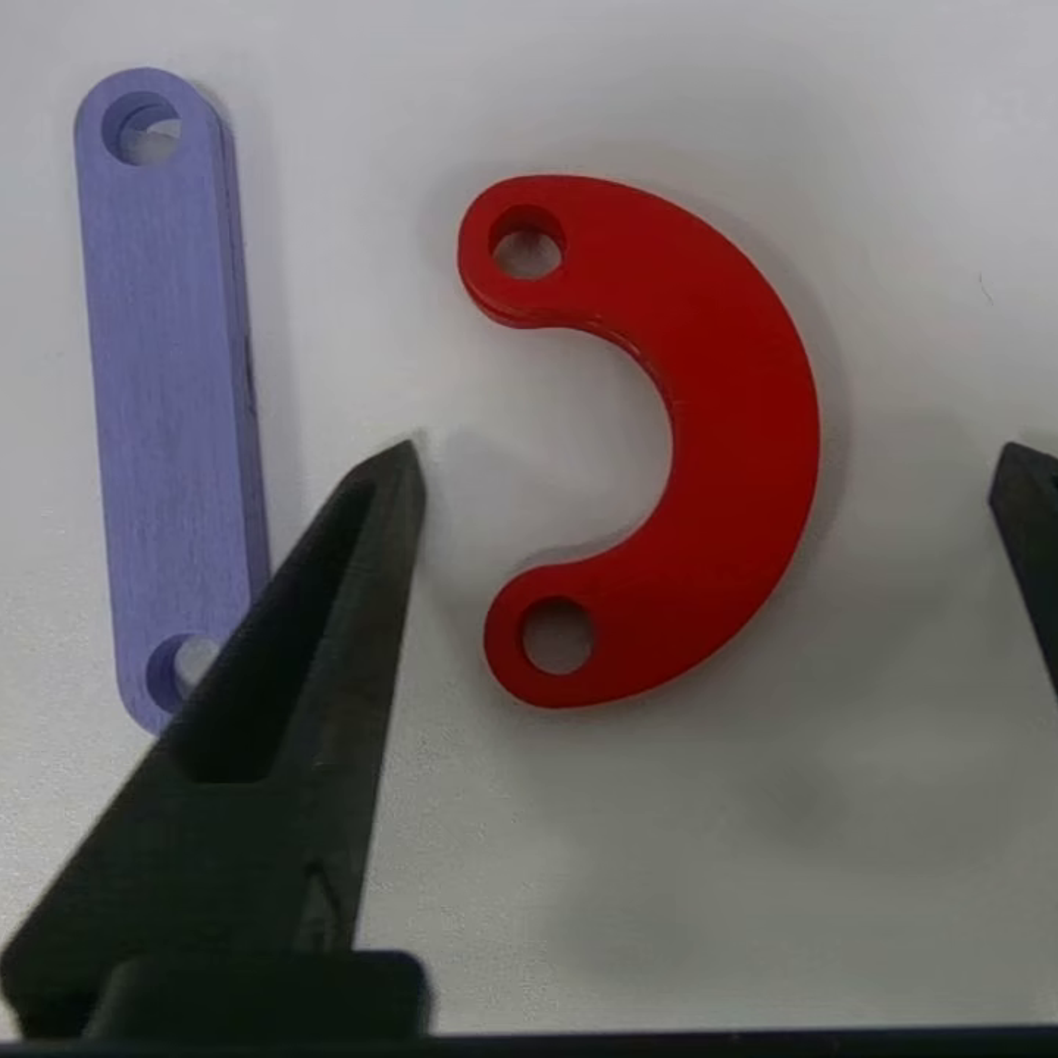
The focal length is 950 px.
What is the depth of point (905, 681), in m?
0.12
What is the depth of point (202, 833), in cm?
7.0
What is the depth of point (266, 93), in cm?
13.4
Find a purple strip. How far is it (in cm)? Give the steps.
Location: (172, 384)
Edge pixels: (148, 68), (194, 636)
Apparent span = √((194 − 148)² + (636 − 68)²) = 570 px
Physical span ≈ 7.4 cm
Distance from the camera = focal length × physical span ÷ apparent span = 950 × 7.4 ÷ 570 = 12.3 cm
